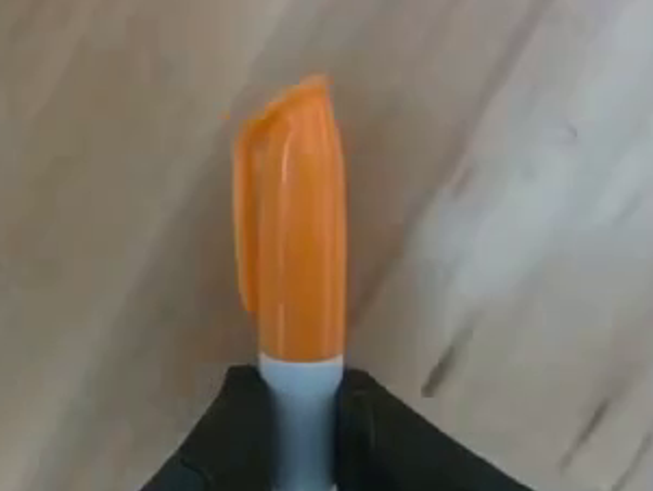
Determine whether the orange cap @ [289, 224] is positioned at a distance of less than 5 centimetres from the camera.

No.

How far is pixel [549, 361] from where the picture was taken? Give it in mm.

Approximately 119 millimetres.

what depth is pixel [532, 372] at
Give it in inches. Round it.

Approximately 5 inches.

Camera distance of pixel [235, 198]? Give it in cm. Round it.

Approximately 10 centimetres.

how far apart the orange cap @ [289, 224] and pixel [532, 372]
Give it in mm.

Approximately 50 millimetres.

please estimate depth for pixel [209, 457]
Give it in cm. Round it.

Approximately 7 centimetres.

